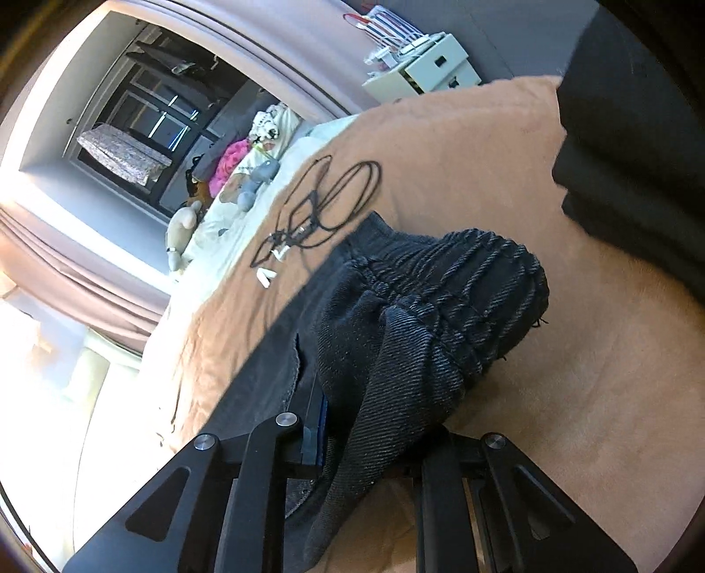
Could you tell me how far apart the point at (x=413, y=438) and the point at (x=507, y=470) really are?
About 2.9 cm
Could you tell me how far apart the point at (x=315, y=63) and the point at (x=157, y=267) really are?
About 138.0 cm
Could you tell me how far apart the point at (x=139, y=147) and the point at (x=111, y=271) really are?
About 83.1 cm
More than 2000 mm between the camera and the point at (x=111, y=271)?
No
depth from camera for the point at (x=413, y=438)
About 7.2 cm
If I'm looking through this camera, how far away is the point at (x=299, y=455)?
About 7.0 cm
